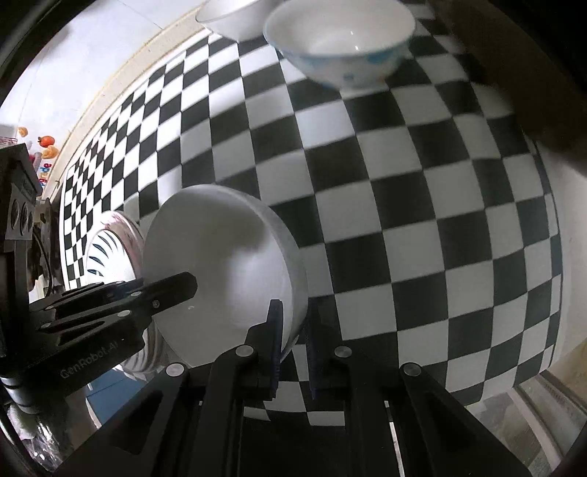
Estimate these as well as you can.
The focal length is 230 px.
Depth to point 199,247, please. 0.158 m from the camera.
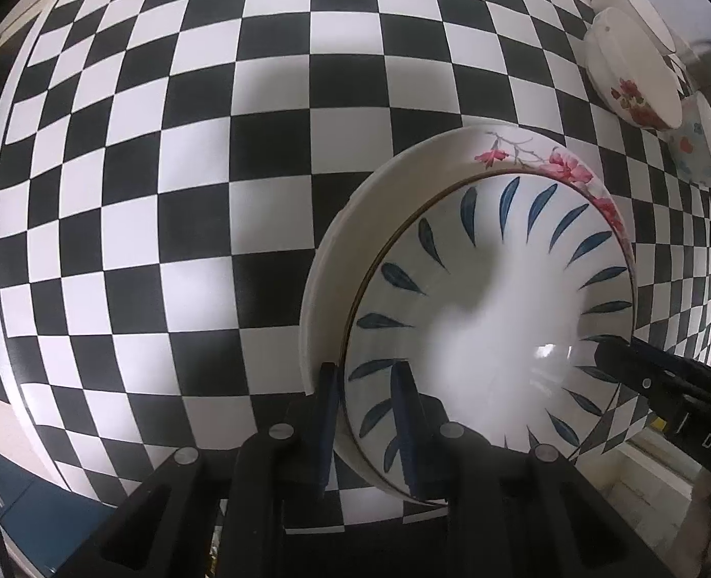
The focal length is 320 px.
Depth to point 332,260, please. 0.121 m from the camera.
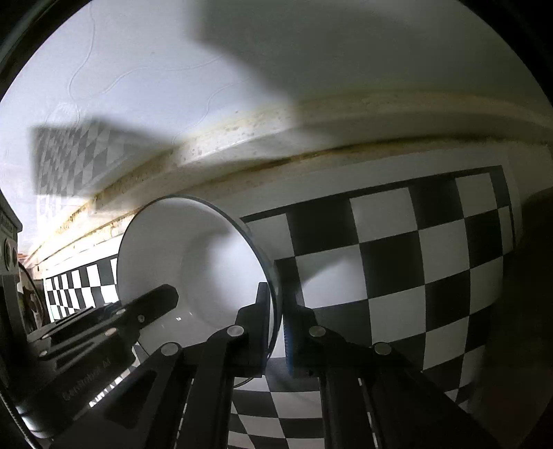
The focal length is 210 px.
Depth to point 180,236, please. 0.126 m from the camera.
